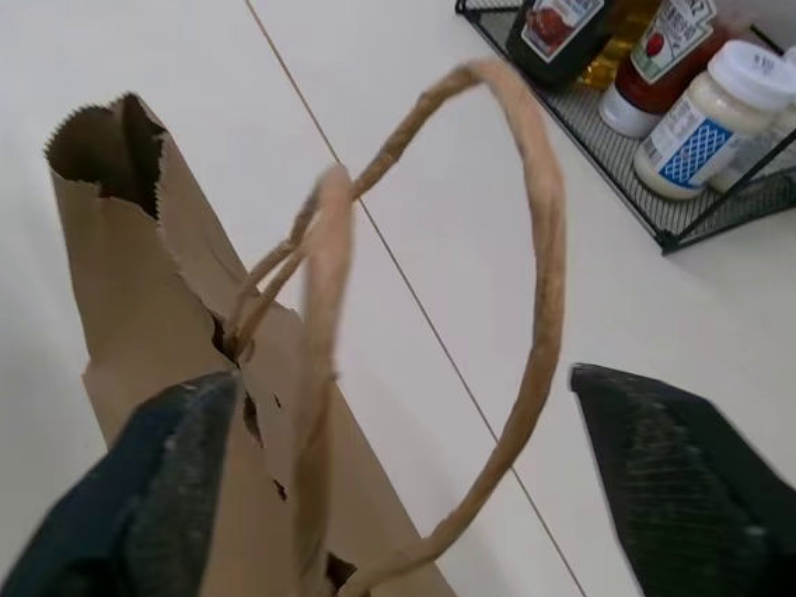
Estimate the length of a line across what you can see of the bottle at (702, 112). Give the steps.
Real size ≈ 5.2 cm
Endpoints: (682, 94), (740, 145)
Apparent size = √((740 − 682)² + (145 − 94)²) = 77 px
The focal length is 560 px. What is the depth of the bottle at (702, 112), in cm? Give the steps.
Depth = focal length × real size / apparent size = 560 × 5.2 / 77 = 37.8 cm
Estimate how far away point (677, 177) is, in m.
0.400
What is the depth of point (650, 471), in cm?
7.8
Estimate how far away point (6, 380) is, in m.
0.245
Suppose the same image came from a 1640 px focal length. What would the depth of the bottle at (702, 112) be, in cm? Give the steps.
Depth = focal length × real size / apparent size = 1640 × 5.2 / 77 = 110.8 cm
